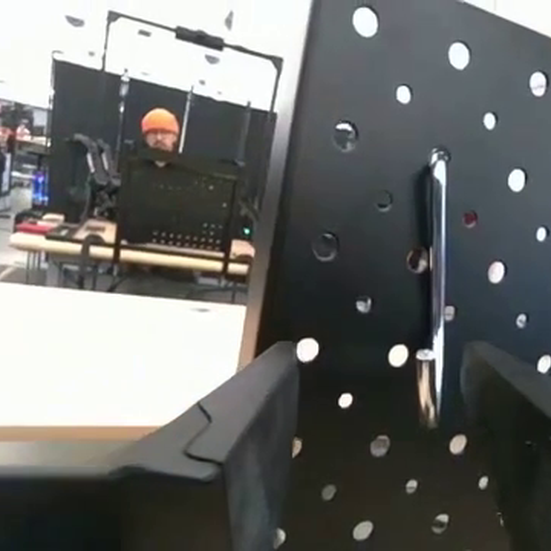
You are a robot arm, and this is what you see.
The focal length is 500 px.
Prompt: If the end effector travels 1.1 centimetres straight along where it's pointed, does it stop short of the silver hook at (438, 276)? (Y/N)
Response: Y

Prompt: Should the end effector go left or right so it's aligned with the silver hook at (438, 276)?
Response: right

